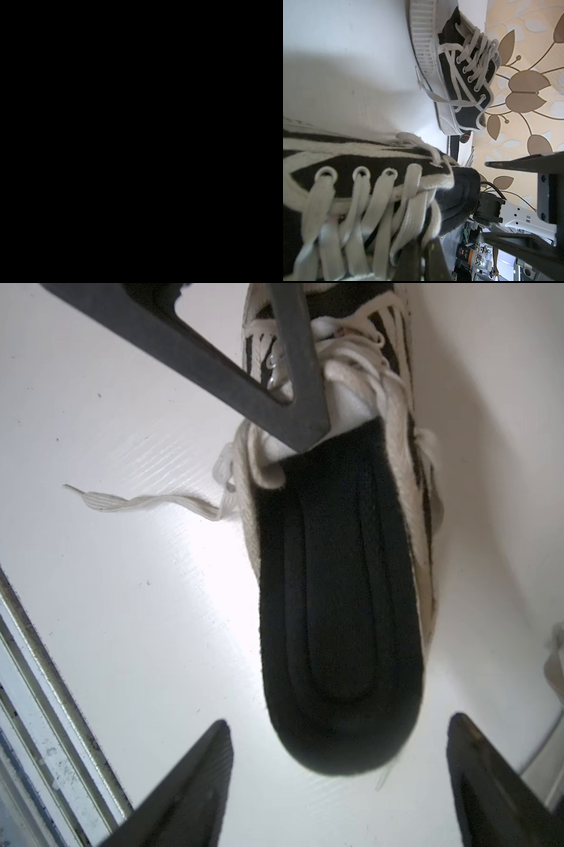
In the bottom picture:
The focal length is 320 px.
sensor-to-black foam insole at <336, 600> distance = 12.2 centimetres
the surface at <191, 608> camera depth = 23.2 centimetres
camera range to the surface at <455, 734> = 8.5 centimetres
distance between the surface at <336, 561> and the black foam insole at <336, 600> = 1.5 centimetres
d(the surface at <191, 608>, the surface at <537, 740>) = 24.0 centimetres
